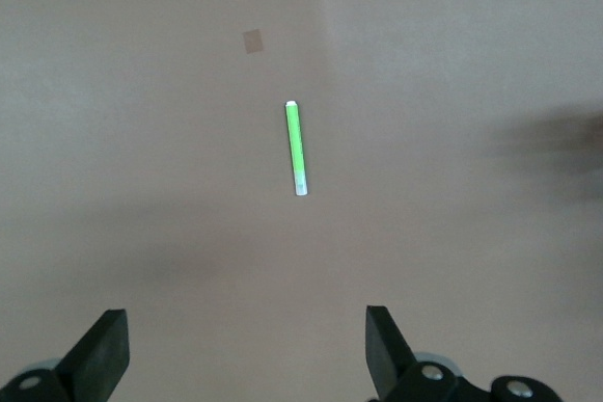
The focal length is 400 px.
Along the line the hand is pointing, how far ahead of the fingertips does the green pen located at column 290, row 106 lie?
40.6 cm
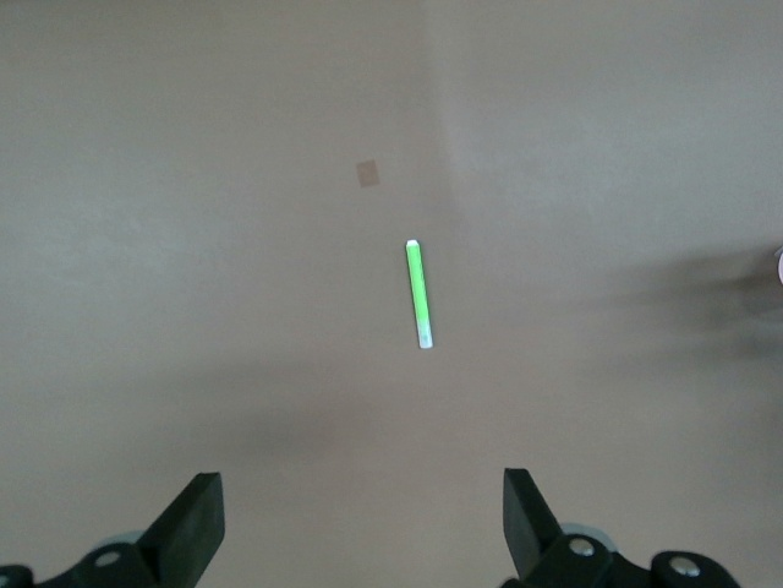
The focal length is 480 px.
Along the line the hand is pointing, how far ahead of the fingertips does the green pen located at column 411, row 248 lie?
42.4 cm
